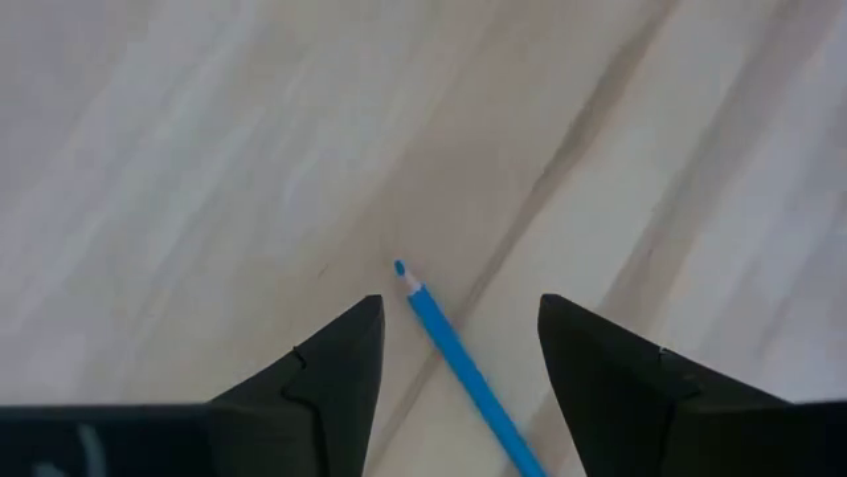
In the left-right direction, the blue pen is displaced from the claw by 8 millimetres to the left.
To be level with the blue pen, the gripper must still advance 38 millimetres.
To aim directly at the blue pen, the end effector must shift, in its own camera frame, down.
